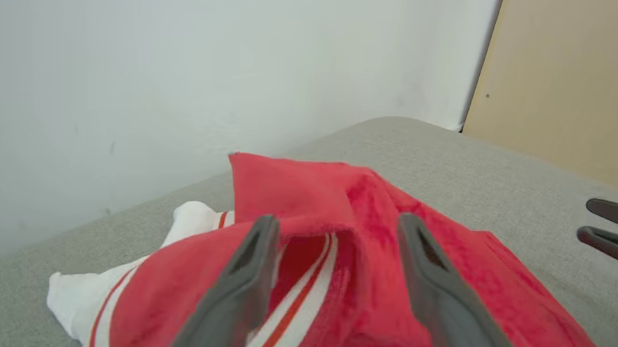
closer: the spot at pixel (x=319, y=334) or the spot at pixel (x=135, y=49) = the spot at pixel (x=319, y=334)
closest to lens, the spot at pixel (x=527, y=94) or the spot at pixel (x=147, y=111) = the spot at pixel (x=147, y=111)
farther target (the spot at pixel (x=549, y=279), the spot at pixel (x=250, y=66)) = the spot at pixel (x=250, y=66)
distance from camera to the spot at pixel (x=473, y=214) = 33.6 centimetres
